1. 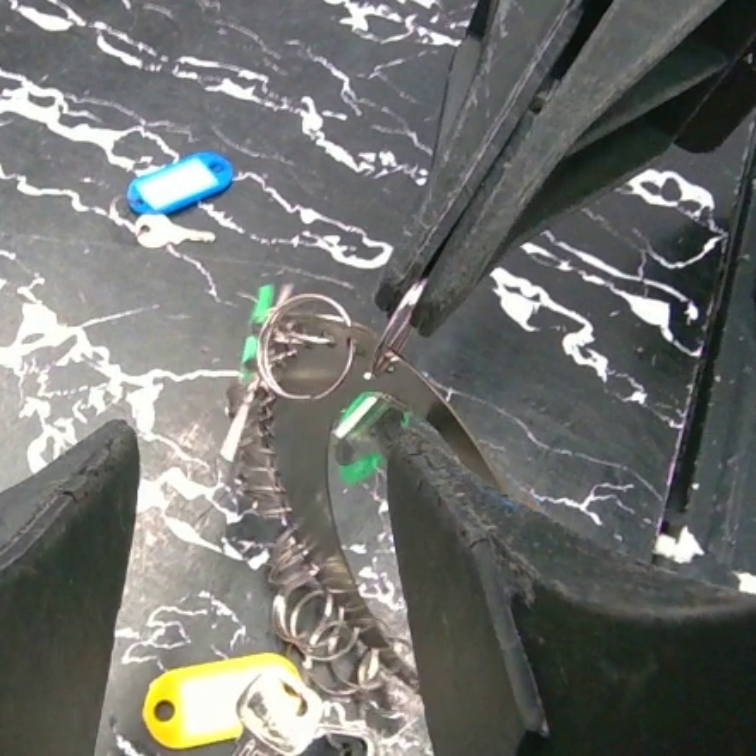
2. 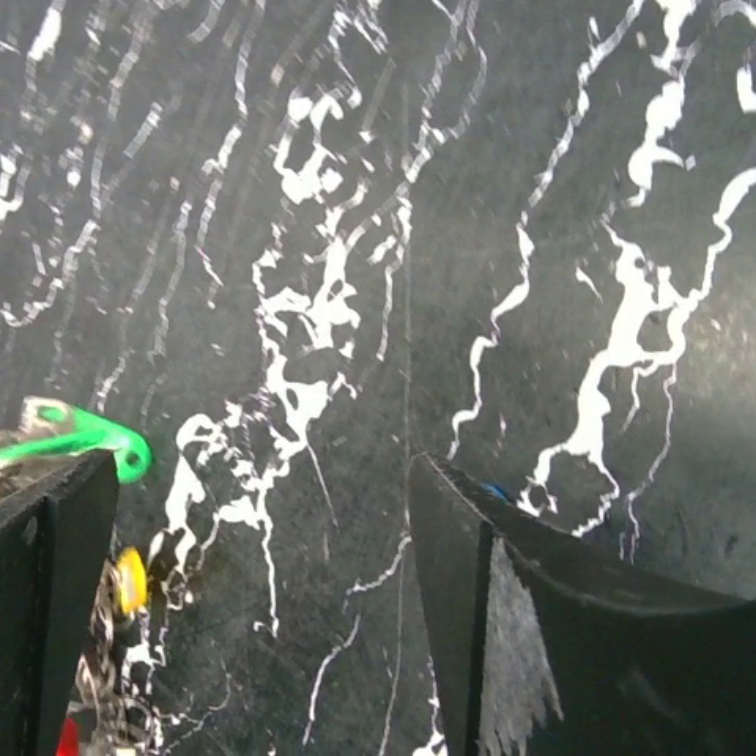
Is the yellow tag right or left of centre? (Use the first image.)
Left
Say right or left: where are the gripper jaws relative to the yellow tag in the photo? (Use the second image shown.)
Right
